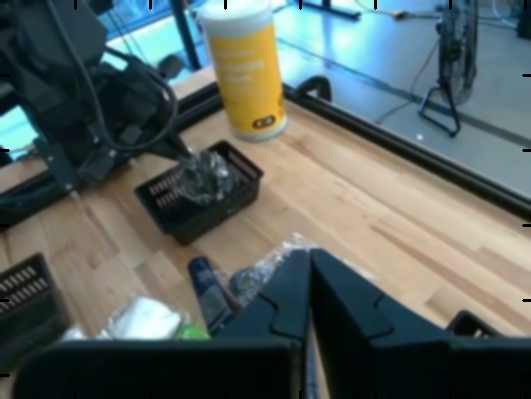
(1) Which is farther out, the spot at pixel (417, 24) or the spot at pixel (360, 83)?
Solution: the spot at pixel (417, 24)
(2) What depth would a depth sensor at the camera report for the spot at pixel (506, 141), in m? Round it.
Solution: about 1.8 metres
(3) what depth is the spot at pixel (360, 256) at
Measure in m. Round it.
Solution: about 0.4 metres
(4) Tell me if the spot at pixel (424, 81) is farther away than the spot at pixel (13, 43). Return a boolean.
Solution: true
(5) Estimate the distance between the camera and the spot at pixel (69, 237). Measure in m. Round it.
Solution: about 0.6 metres
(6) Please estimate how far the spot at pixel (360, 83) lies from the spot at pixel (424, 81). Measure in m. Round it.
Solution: about 0.4 metres
